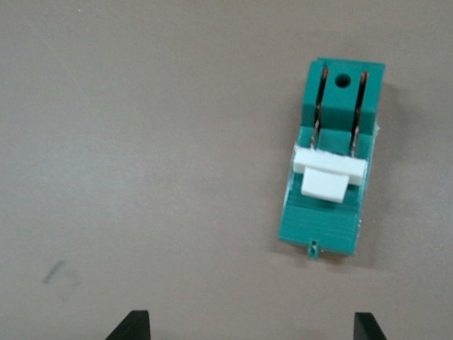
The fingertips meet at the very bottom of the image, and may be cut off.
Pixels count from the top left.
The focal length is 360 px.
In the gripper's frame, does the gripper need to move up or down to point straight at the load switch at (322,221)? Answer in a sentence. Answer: It's up.
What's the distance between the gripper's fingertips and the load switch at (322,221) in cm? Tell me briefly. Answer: About 7.1 cm.
